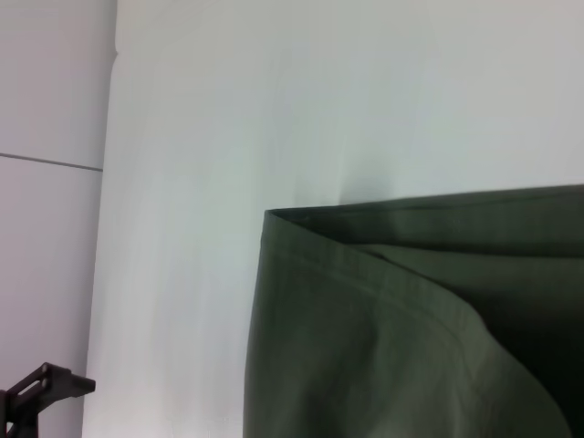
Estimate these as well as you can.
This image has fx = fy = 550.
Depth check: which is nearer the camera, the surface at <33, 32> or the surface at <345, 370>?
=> The surface at <345, 370>.
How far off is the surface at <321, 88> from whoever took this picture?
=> 364 mm.
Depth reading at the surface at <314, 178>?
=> 362 mm.
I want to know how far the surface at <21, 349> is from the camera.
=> 743 mm.
